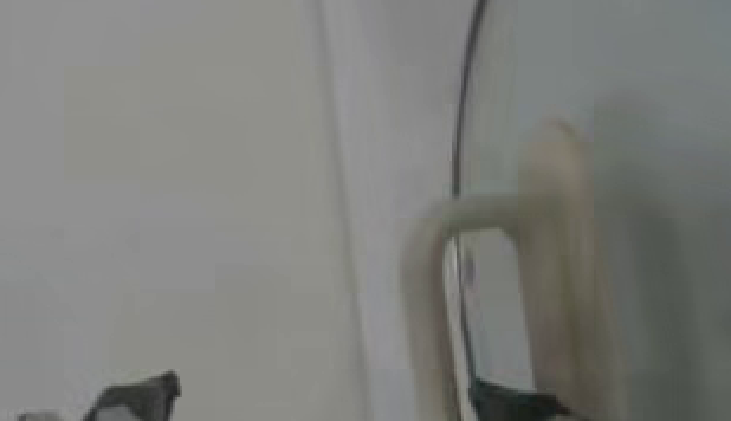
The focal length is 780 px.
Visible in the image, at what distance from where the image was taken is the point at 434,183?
1.299 ft

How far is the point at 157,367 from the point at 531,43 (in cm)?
38.1

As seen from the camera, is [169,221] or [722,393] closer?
[722,393]

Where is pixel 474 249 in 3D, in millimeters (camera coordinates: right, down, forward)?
(48, 17, 356)

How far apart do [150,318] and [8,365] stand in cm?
10.4

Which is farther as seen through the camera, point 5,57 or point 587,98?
point 5,57

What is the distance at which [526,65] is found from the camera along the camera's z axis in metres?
0.290

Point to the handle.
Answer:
[557, 266]

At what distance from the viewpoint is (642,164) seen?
0.242 m

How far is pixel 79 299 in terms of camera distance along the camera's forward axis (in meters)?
0.539

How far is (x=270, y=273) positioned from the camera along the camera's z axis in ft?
1.876

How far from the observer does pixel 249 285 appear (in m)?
0.568

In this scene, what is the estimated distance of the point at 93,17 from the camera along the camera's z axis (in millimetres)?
544

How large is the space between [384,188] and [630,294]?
0.228 m

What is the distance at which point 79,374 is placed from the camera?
53.9cm

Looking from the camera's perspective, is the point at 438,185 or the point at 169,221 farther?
the point at 169,221

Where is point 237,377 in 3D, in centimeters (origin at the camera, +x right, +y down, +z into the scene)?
(-9.4, 12.2, 56.5)

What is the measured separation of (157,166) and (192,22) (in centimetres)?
10.9
